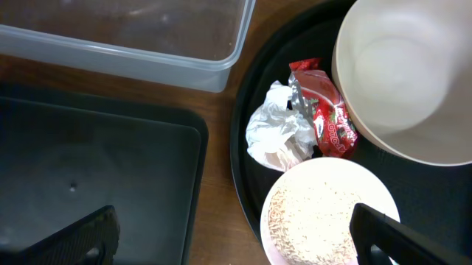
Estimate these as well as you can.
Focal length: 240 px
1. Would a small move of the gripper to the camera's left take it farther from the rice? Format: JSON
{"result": "yes"}
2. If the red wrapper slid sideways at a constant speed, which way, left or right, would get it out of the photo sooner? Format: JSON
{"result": "right"}
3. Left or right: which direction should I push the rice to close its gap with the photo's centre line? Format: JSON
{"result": "left"}
